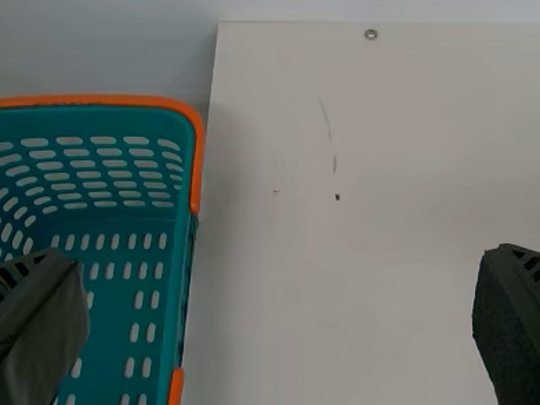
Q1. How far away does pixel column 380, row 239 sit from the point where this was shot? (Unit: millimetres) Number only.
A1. 474

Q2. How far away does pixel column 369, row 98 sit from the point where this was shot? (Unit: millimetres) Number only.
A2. 551

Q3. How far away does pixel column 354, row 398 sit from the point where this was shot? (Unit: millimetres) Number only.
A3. 411

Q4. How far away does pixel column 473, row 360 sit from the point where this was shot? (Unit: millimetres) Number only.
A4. 417

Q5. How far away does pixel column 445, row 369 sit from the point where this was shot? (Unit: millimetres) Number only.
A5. 415

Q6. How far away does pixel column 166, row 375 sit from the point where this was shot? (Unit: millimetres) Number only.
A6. 369

